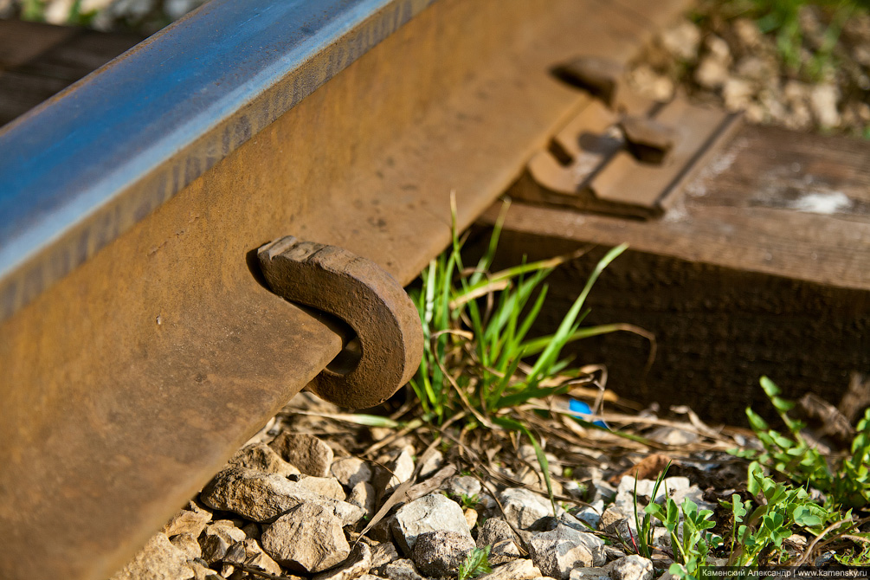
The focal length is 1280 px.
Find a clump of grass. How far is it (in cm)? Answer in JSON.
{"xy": [496, 340], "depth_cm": 76.5}
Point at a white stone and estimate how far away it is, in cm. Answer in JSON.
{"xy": [306, 539], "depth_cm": 61.2}
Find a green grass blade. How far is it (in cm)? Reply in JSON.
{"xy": [570, 319], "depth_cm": 76.9}
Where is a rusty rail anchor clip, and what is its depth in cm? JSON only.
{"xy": [353, 307], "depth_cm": 59.8}
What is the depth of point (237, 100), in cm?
56.3
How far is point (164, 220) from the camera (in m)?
0.562
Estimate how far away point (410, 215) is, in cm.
70.7
